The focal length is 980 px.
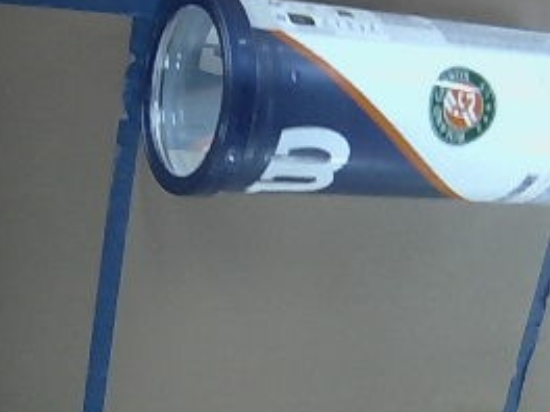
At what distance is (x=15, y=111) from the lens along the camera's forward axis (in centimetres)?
36.4

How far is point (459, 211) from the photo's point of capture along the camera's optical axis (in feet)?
1.58

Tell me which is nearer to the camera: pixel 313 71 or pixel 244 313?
pixel 313 71

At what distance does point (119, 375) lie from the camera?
0.42 meters

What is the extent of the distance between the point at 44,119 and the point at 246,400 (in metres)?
0.17

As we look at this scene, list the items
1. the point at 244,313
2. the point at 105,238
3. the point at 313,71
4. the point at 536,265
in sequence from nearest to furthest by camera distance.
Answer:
the point at 313,71 → the point at 105,238 → the point at 244,313 → the point at 536,265

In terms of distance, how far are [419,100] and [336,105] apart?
1.41 inches

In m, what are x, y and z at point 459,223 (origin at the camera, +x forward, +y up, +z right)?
(0.484, -0.009, 0.088)

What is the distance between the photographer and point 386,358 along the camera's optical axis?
491 mm

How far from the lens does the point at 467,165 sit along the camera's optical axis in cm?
37.9

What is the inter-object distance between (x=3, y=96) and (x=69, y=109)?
0.03 metres

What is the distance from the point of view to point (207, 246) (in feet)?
1.39

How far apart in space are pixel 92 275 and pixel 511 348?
24.0 cm

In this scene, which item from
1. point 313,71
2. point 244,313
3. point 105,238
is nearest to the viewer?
point 313,71

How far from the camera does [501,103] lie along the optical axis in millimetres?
377

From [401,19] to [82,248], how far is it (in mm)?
155

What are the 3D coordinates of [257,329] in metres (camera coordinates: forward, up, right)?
(0.449, -0.057, -0.008)

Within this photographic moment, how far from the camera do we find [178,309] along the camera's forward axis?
1.396 feet

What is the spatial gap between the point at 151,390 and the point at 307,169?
0.14 meters

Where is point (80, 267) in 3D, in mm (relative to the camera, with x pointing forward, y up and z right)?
(397, -25, -80)

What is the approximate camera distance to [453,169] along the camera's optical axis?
377 mm

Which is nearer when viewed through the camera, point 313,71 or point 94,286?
point 313,71

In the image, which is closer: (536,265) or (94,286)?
(94,286)
